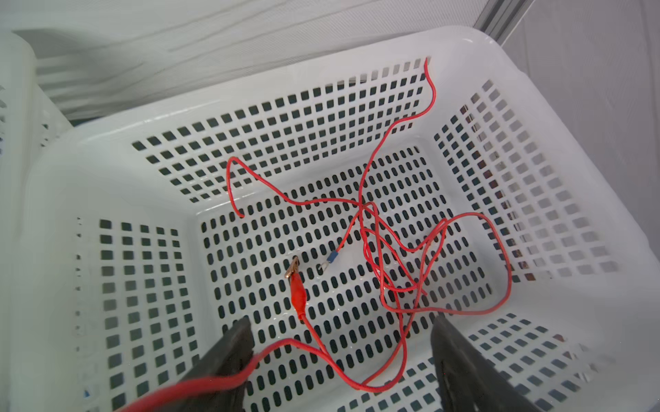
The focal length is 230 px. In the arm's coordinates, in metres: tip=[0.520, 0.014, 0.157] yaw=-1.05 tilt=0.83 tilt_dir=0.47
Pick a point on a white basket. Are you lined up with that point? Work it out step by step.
White basket: at (131, 292)
Going straight down, the gripper lands at: (331, 309)
Offset right in the picture: about -0.137 m
Offset up in the picture: about 0.014 m
Picture right, in the arm's axes = (cos(yaw), sin(yaw)) = (cos(-1.05), sin(-1.05)) = (0.498, -0.867)
Picture up, in the arm's axes = (-sin(yaw), cos(yaw)) = (0.867, 0.498)
Move = offset right * picture right + offset up * picture up = -0.137 * (0.498, -0.867) + 0.014 * (0.867, 0.498) = (-0.056, 0.126) m
Goal = tip + move = (0.520, 0.014) + (-0.056, 0.126) = (0.464, 0.140) m
Length of the move = sqrt((-0.056)^2 + 0.126^2) = 0.138 m
Lined up (within 0.02 m)? 0.138 >= 0.02, so no
